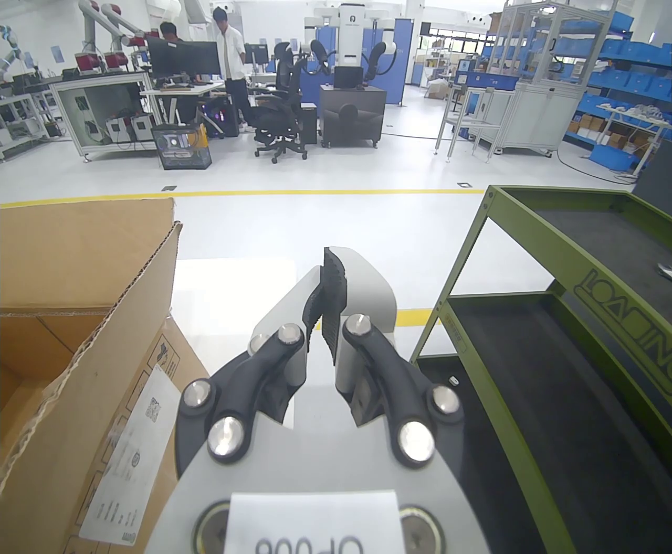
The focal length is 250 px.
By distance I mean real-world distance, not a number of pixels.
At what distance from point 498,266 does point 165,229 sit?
1.812 metres

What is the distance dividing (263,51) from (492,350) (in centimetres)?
478.0

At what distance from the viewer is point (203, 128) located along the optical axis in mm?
2689

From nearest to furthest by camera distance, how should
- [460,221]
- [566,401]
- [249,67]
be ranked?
[566,401] < [460,221] < [249,67]

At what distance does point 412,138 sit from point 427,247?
8.721ft

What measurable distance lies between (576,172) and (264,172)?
3.995m

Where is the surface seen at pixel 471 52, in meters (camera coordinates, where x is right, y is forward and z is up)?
(3.282, 5.073, 4.796)

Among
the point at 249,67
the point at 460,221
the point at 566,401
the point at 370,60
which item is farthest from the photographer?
the point at 249,67

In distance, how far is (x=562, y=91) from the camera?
291.6 centimetres

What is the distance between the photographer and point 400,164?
2.827 metres

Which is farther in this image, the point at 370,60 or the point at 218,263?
the point at 370,60

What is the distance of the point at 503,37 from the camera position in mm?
3521

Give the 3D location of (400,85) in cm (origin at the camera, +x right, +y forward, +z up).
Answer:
(138.7, 433.7, 331.3)

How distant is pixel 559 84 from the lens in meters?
2.869

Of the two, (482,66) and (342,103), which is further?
(482,66)

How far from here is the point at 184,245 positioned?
1667mm

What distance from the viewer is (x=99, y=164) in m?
2.869

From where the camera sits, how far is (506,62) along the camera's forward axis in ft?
11.644

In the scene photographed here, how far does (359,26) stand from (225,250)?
8.777 ft

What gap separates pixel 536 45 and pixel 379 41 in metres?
2.776

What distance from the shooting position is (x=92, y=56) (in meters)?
2.867

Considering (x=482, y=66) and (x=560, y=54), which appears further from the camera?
(x=482, y=66)

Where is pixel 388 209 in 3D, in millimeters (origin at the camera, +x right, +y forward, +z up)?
(532, 2074, 503)
